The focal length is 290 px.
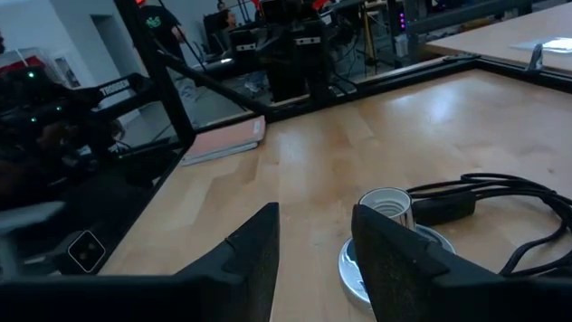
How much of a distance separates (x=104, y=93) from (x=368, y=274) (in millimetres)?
842

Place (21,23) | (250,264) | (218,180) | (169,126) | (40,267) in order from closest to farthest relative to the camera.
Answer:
1. (250,264)
2. (40,267)
3. (218,180)
4. (169,126)
5. (21,23)

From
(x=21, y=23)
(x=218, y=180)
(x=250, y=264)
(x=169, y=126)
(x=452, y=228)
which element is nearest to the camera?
(x=250, y=264)

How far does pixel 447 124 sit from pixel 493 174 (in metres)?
0.175

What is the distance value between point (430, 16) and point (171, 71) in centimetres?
208.3

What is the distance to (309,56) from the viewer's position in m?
0.543

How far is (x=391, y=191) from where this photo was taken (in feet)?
0.761

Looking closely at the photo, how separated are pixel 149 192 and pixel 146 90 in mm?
288

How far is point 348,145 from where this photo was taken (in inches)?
19.61

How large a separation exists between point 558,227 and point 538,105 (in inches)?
10.86

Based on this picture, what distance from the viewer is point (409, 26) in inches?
82.82

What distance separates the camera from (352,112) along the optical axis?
2.062 ft

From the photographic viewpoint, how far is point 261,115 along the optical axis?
717 mm

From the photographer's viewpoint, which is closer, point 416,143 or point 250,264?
point 250,264

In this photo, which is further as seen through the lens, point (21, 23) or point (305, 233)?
point (21, 23)

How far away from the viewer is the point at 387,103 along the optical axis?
24.39 inches

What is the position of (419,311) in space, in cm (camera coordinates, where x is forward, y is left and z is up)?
(6.1, -2.8, -3.2)

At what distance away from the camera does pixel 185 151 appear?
71.9cm

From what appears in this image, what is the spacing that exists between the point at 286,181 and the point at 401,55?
7.648ft

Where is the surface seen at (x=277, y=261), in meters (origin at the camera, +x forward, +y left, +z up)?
(0.097, 0.003, -0.033)

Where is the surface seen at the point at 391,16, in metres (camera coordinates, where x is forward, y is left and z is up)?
(2.555, -0.917, 1.256)

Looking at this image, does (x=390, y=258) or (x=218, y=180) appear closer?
(x=390, y=258)

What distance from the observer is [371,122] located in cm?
55.2
